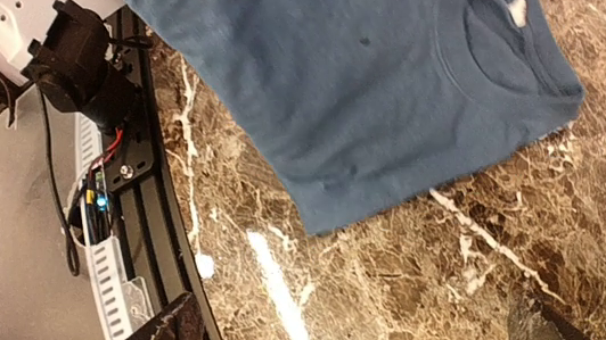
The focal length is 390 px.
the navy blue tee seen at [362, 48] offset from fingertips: Right by 0.4 centimeters, up by 3.2 centimeters, forward by 14.6 centimeters.
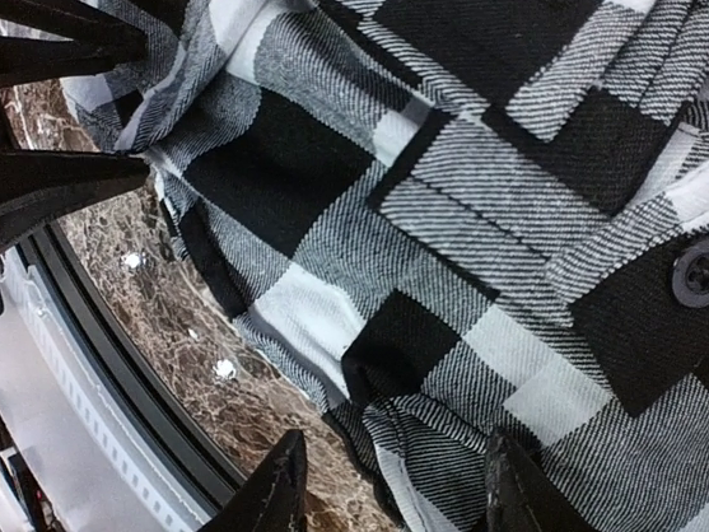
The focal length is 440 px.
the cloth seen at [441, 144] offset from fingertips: Right by 0.8 centimeters, up by 6.8 centimeters, forward by 1.2 centimeters.
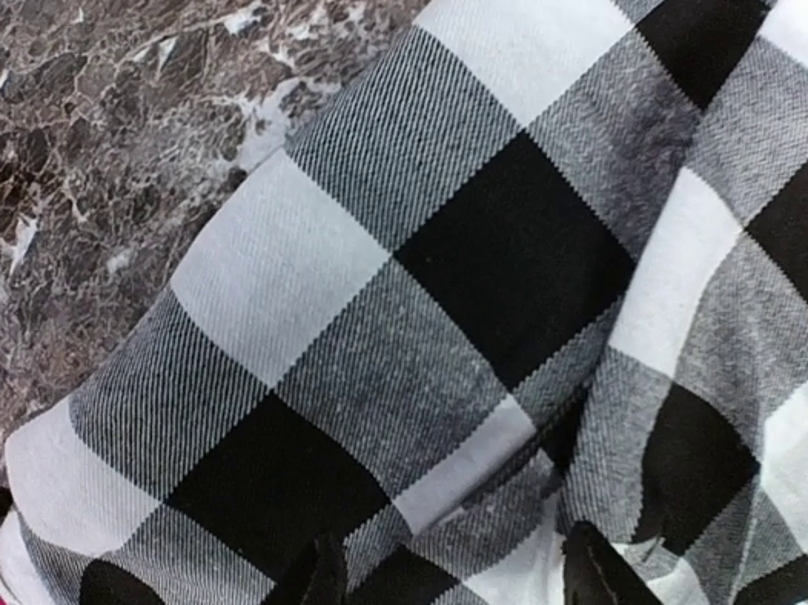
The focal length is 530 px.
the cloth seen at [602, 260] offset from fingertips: Right by 3.1 centimeters, up by 4.5 centimeters, forward by 3.8 centimeters.
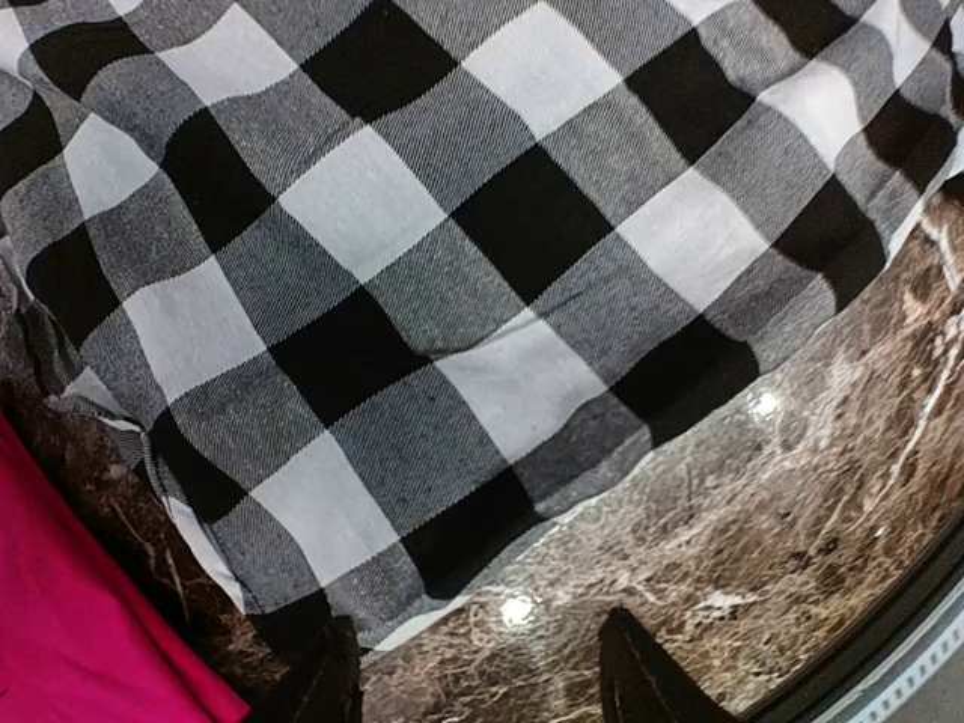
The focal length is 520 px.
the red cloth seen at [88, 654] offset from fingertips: Left by 16.3 centimeters, down by 8.6 centimeters, forward by 2.5 centimeters.
